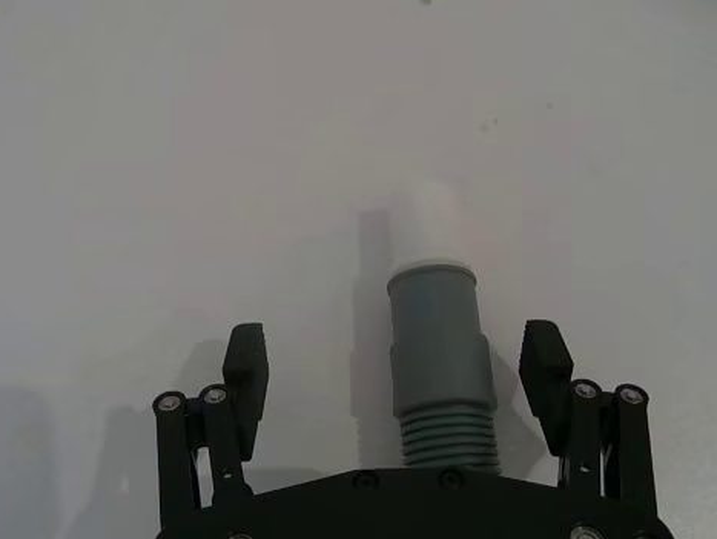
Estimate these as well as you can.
Prompt: distance from the surface at (475, 492) to the grey collar located at (432, 337), in cm? No need to be exact.
Response: 6

Prompt: Tell me the distance from the viewpoint to the grey collar located at (432, 337). Report lengths in cm. No need to be exact.
Response: 16

Prompt: Is it the surface at (189, 26) or the surface at (588, 472) that's farther from the camera?
Response: surface at (189, 26)

Prompt: Which is nearer to us in this shot, the surface at (475, 492) or the surface at (390, 92)?
Response: surface at (475, 492)

